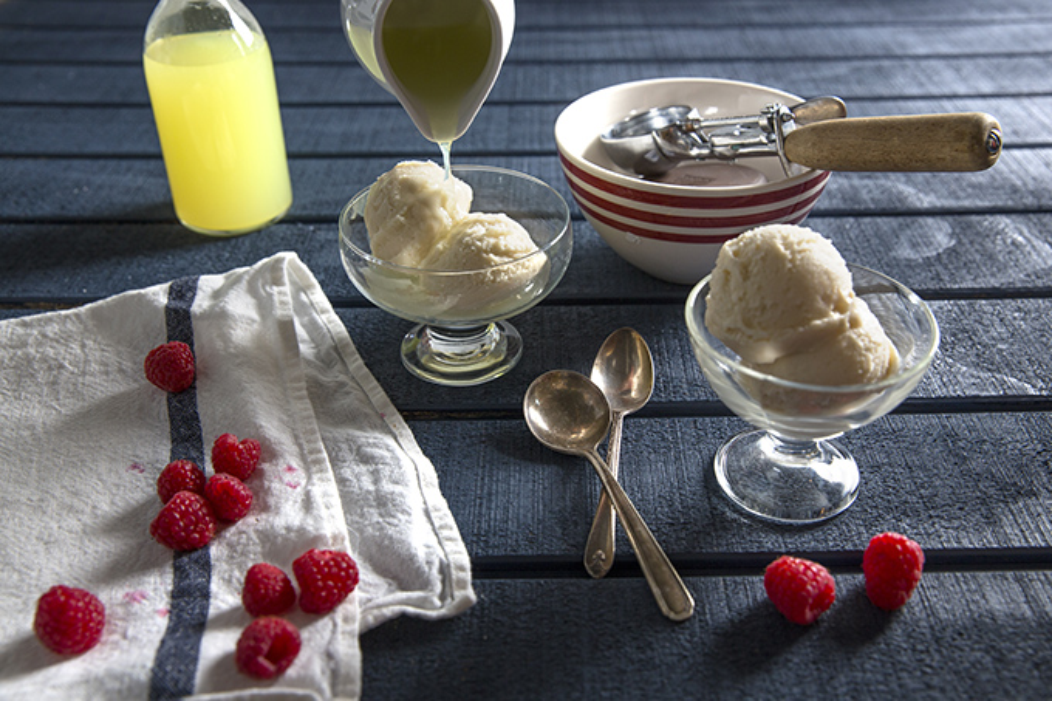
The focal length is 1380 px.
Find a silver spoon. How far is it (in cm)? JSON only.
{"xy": [579, 435], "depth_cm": 58.3}
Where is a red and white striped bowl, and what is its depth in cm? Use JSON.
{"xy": [676, 208], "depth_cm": 64.4}
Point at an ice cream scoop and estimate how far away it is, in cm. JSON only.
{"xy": [795, 310], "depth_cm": 53.3}
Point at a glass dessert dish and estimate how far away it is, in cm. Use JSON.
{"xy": [806, 410], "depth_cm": 52.1}
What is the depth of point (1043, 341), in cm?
64.1
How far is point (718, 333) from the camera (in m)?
0.551
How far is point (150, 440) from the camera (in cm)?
58.2
